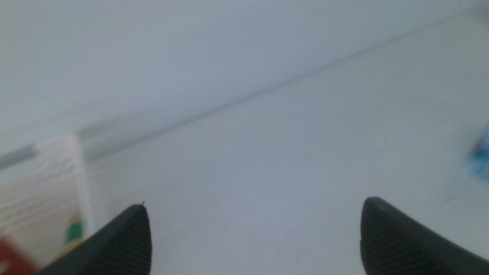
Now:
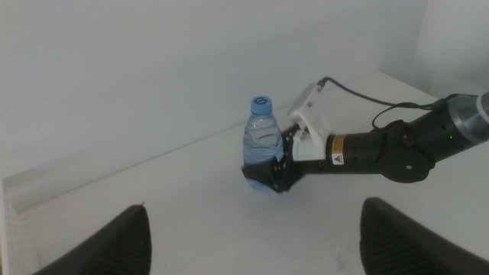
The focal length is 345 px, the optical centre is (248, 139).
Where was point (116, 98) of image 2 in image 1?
[172, 63]
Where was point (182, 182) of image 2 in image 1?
[235, 149]
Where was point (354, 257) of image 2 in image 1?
hidden
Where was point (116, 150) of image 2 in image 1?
[171, 113]
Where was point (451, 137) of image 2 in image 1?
moved
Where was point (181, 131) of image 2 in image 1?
[233, 96]
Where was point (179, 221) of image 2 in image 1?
[233, 190]
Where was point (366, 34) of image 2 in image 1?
out of view
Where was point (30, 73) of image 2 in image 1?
[90, 41]
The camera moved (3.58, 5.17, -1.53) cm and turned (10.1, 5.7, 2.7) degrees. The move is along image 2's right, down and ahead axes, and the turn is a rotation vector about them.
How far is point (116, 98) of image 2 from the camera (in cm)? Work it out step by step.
In image 1: (172, 63)
Lens distortion: small
Without the rotation = (172, 63) rotated by (-10.1, -5.7, -2.7) degrees = (135, 128)
Parallax in y = 128 - 98 = 30 px
Pixels from centre = 128 - 139 = -11 px
Depth = (focal length · move down - pixels from centre · move ahead) / parallax = (345 · 5.17 - (-11) · (-1.53)) / 30 = (1783.65 - 16.83) / 30 = 1766.82 / 30 = 58.9 cm
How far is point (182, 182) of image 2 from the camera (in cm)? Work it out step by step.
In image 1: (235, 149)
Lens distortion: small
Without the rotation = (235, 149) rotated by (-10.1, -5.7, -2.7) degrees = (202, 213)
Parallax in y = 213 - 182 = 31 px
Pixels from centre = 213 - 139 = 74 px
Depth = (focal length · move down - pixels from centre · move ahead) / parallax = (345 · 5.17 - 74 · (-1.53)) / 31 = (1783.65 - (-113.22)) / 31 = 1896.87 / 31 = 61.2 cm
